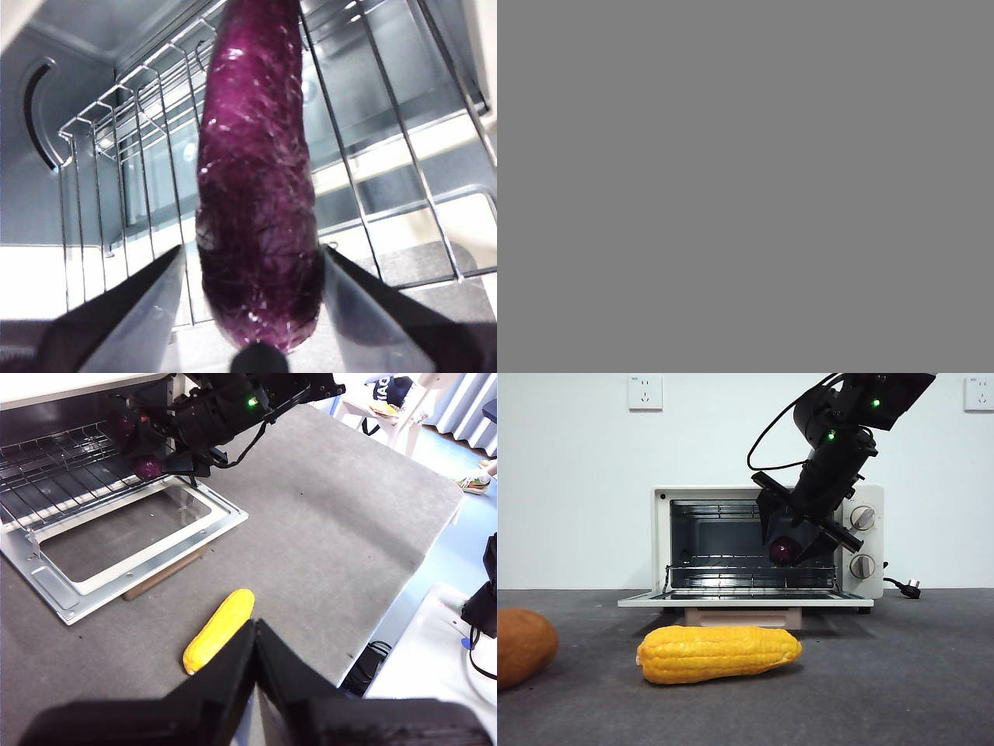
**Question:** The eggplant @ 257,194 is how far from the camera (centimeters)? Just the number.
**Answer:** 10.8

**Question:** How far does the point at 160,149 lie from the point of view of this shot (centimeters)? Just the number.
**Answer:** 28.9

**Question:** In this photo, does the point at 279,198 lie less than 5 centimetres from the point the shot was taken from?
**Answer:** nope

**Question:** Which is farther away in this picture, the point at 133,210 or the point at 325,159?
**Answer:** point at 133,210

